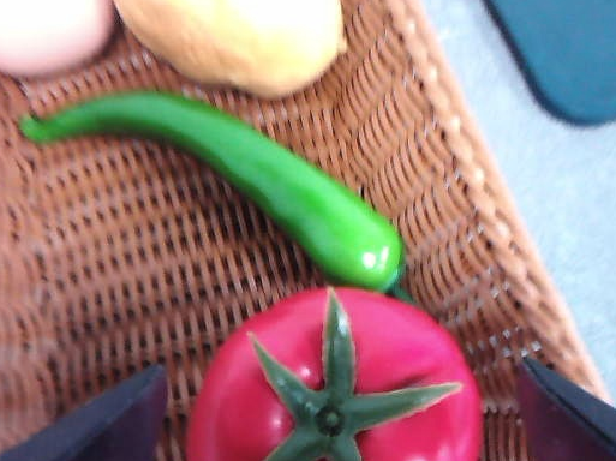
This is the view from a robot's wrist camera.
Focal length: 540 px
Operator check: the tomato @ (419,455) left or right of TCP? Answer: right
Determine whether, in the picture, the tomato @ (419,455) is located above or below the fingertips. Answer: Below
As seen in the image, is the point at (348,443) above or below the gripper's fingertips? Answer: Below
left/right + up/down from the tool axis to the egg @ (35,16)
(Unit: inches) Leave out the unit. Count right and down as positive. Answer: [-4.7, -3.1]
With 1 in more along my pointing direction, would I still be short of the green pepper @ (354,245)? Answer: Yes
